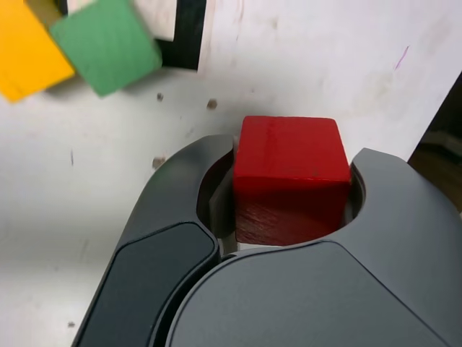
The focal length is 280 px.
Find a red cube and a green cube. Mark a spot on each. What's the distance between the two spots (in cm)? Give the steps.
Red cube: at (288, 177), depth ≈ 9.2 cm
Green cube: at (107, 45), depth ≈ 14.5 cm
Offset in the image plane ≈ 10.6 cm
Depth offset = 14.5 - 9.2 = 5.3 cm
Total distance = √(offset in the image plane² + depth offset²) = √(10.6² + 5.3²) = 11.9 cm
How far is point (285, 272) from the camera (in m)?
0.059
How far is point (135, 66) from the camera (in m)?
0.153
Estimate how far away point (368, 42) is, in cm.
21.1
